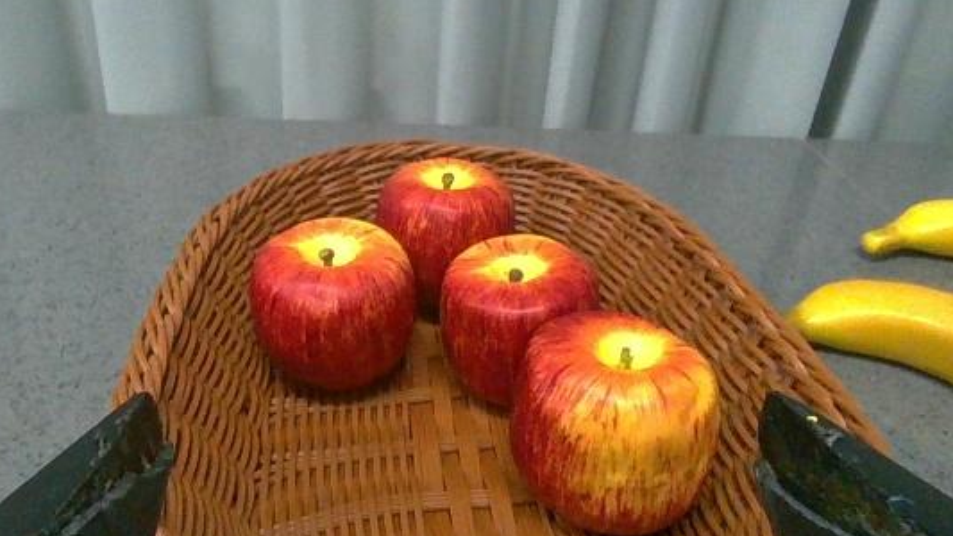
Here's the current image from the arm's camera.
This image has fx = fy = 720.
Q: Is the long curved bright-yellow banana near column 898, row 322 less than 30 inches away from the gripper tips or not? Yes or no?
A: yes
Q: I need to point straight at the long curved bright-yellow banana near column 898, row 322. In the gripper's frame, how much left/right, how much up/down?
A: right 9.5 inches, then down 5.2 inches
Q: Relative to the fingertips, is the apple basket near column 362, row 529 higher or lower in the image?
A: lower
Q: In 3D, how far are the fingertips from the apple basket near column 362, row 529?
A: 6.4 inches
